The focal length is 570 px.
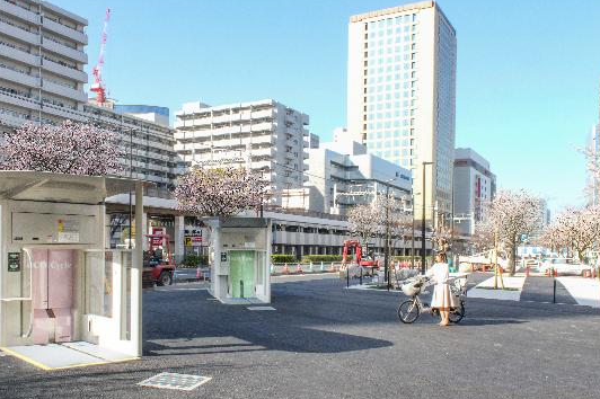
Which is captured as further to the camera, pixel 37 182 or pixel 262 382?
pixel 37 182

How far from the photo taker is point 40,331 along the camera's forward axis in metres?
11.0

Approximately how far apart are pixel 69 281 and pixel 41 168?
26.6m

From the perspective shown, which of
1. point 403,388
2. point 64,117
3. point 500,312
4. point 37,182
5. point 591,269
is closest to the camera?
point 403,388

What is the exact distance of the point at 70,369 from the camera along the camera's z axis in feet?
29.6

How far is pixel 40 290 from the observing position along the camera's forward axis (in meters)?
11.1

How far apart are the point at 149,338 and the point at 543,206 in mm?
57979

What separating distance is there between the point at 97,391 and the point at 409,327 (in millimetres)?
9204

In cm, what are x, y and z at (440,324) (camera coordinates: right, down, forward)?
(380, 338, 1556)

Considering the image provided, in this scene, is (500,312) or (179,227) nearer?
(500,312)

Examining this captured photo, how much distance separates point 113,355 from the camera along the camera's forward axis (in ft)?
33.0

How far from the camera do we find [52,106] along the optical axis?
7684 centimetres

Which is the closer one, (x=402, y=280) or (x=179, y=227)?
(x=402, y=280)

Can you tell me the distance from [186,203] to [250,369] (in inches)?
1787

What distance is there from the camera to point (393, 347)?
38.5 ft

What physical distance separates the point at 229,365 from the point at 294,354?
1595 mm

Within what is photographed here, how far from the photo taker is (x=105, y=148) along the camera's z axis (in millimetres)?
37942

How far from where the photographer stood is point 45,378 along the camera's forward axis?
8.40 meters

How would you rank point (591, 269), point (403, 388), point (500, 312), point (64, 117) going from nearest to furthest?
point (403, 388) < point (500, 312) < point (591, 269) < point (64, 117)

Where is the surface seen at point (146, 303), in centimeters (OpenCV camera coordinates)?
(-540, 366, 1989)

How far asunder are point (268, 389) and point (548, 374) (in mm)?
4763

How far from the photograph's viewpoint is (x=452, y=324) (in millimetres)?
15783

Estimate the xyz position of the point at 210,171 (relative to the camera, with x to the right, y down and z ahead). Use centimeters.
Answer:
(-861, -265, 5457)
